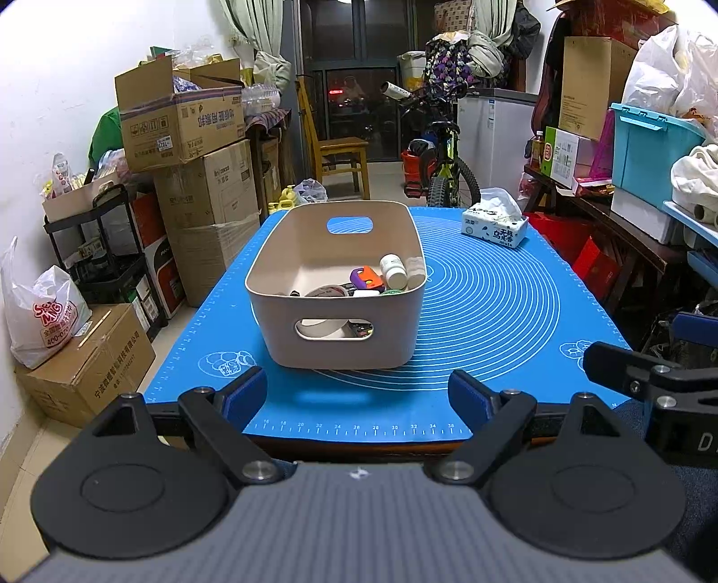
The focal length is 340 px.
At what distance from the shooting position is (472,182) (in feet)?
5.319

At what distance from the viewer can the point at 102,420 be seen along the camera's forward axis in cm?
6.9

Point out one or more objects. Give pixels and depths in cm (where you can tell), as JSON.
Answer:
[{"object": "white bottle", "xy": [394, 271], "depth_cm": 52.4}, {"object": "bicycle", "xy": [438, 153]}, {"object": "tissue pack", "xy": [495, 227], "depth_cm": 66.5}, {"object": "wooden chair", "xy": [339, 153]}, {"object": "beige bin", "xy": [337, 345], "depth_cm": 36.4}]

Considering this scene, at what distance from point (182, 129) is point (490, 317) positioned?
0.997 m

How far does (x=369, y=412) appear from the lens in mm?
346

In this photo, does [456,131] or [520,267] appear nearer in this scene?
[520,267]

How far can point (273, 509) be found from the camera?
0.047m

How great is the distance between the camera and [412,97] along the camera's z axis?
1.403m

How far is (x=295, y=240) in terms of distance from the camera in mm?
576

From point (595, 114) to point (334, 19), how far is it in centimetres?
281.5

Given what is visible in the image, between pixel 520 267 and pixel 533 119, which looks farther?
pixel 533 119

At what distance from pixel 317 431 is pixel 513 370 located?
0.811 feet

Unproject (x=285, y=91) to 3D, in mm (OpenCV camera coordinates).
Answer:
(-490, -1322, 1860)

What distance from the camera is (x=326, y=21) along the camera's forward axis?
2467 millimetres

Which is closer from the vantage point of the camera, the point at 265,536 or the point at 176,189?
the point at 265,536

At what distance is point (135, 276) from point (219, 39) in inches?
66.43

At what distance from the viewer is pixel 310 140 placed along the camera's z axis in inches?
82.83

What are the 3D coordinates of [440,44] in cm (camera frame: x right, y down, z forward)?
(56.3, -174.8, 181.5)
